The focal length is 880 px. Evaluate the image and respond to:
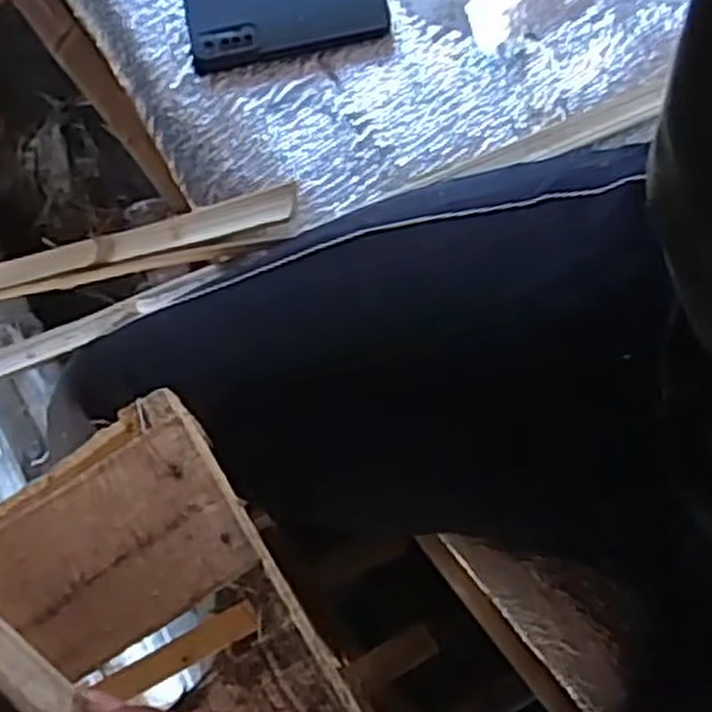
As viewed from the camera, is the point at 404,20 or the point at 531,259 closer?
the point at 531,259

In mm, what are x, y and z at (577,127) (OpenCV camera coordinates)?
(162, -168, 661)

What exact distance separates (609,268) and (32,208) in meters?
0.993

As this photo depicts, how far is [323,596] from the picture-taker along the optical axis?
687 millimetres

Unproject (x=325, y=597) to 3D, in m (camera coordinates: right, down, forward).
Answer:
(-0.025, 0.188, 0.687)

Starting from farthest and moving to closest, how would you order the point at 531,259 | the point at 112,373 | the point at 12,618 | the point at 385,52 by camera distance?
the point at 385,52, the point at 112,373, the point at 531,259, the point at 12,618

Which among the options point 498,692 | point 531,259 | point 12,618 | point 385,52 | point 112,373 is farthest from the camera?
point 385,52

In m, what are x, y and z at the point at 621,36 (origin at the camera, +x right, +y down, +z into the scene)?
(0.203, -0.246, 0.694)

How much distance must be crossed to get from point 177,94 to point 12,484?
0.620 meters

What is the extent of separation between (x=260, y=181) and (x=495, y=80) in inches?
7.73

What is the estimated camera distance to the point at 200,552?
1.331ft

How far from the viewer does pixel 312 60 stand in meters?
0.701

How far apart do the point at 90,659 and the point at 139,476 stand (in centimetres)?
8.6

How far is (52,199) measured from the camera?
1.249m

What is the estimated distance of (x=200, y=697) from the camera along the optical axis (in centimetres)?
39.0

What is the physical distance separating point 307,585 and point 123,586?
0.303 metres

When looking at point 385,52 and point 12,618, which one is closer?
point 12,618

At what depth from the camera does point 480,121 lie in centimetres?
67.7

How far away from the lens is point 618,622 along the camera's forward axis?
556mm

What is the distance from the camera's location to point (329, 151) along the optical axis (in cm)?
67.6

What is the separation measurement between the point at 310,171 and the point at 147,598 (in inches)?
14.66

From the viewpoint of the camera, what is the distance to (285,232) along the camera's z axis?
0.602 meters
